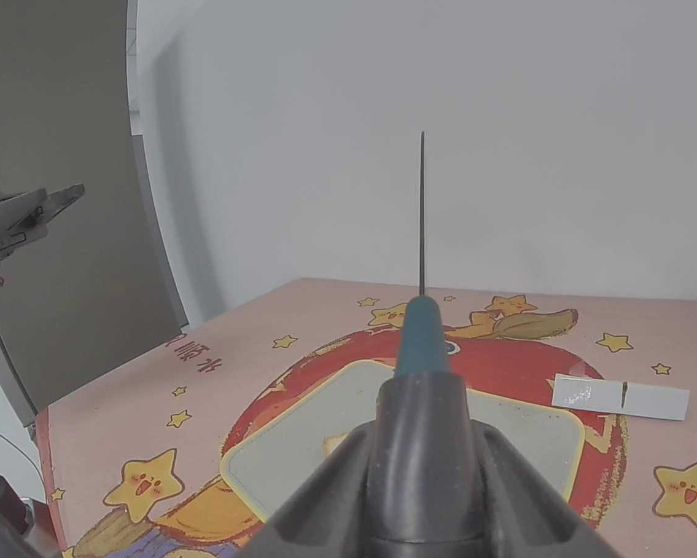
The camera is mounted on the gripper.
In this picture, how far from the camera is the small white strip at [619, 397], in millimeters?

190 millimeters

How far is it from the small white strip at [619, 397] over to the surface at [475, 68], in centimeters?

46 centimeters

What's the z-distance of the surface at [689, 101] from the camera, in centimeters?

21 centimeters

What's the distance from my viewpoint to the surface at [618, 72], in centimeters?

27 centimeters

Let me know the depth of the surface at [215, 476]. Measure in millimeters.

254 millimeters

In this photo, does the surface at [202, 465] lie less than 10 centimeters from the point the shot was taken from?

nope

